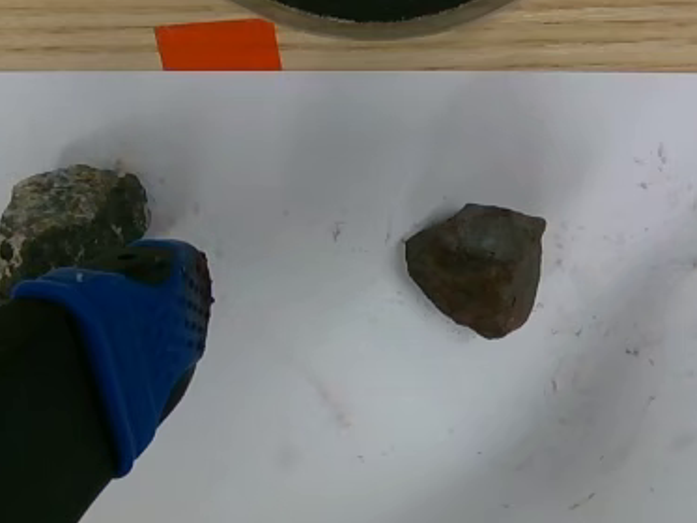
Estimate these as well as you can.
If the image were flipped only top to bottom, which side of the brown rock seen at (475,268) would the grey rock seen at (66,217) be on, right or left?
left

If the brown rock seen at (475,268) were packed so it is in the same image column as the grey rock seen at (66,217), would that mean pushing it right?
no

